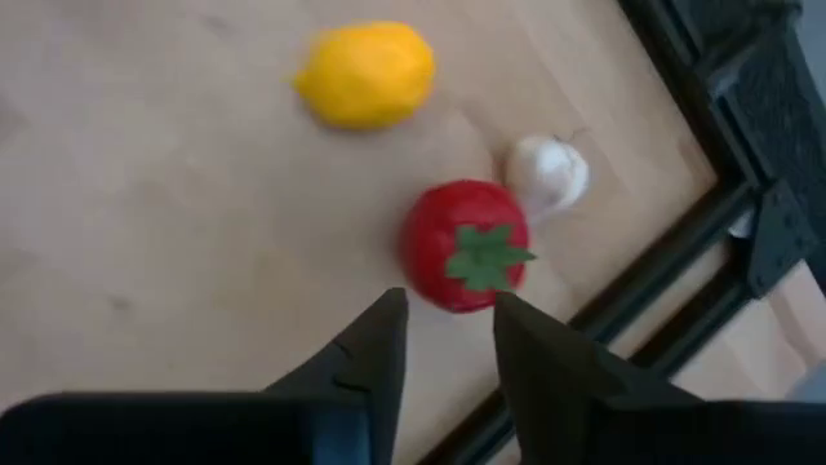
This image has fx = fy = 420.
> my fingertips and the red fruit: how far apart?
Around 8.0 centimetres
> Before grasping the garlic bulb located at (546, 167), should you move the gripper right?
Yep
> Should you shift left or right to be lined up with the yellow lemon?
Left
